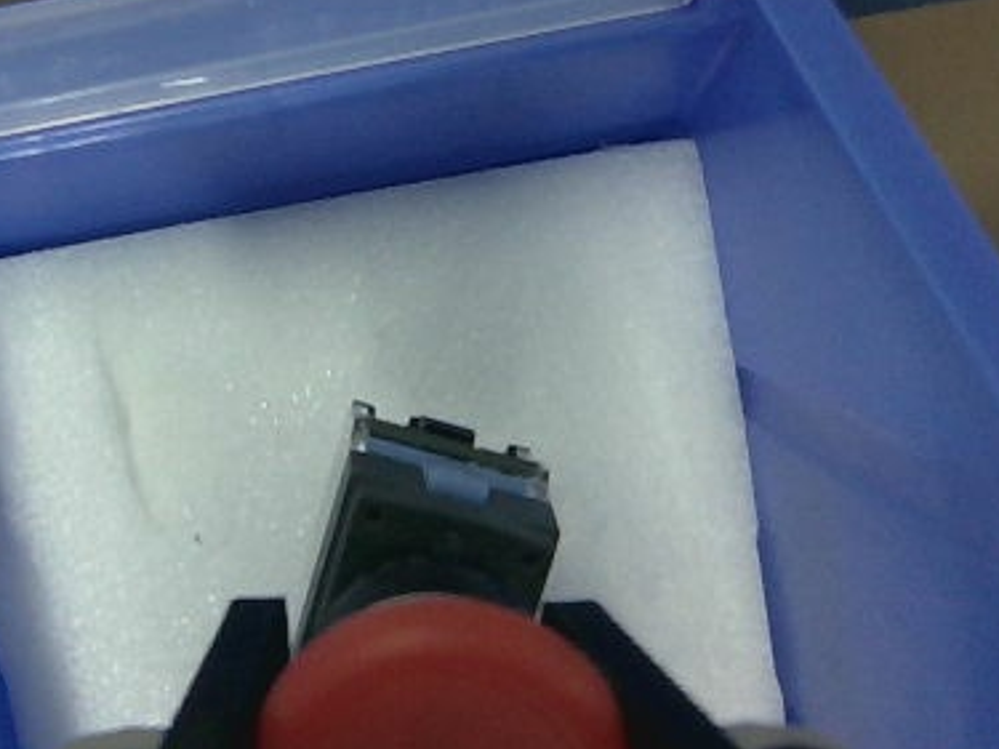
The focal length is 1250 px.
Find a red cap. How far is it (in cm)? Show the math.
Pixel: (440, 745)
Edges: (259, 727), (622, 727)
Size in the image = 622 - 259 = 363 px
Real size ≈ 3.6 cm
Depth = focal length · real size / size in the image = 1250 · 3.6 / 363 = 12.4 cm
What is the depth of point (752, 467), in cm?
27.4
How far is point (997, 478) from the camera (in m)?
0.174
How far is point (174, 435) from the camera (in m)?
0.280
